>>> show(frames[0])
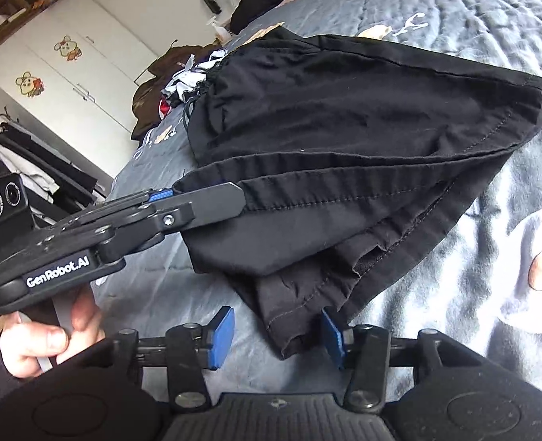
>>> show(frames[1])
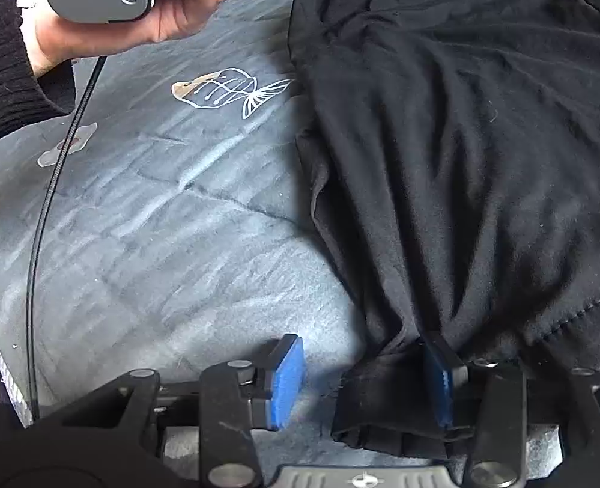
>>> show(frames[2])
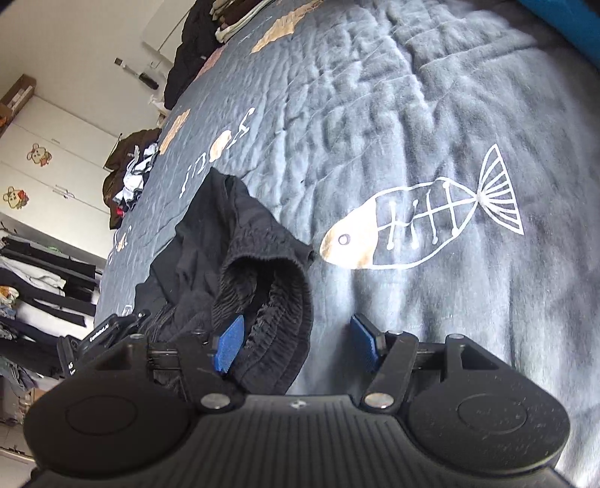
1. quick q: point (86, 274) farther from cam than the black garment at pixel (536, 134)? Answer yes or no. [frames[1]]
Yes
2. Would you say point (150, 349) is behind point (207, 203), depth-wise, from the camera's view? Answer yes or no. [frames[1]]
No
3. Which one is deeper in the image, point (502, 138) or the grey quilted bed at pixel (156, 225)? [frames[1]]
The grey quilted bed at pixel (156, 225) is further away.
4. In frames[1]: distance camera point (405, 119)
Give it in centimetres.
The camera is 22.0 centimeters from point (405, 119).
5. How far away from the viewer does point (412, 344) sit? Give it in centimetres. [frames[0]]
It's 7.9 centimeters away.
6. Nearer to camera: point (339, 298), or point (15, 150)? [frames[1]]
Looks like point (339, 298).
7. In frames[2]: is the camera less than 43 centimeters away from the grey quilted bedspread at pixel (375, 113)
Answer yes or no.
Yes
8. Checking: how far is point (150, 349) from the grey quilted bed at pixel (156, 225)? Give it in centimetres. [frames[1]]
approx 8.5 centimeters
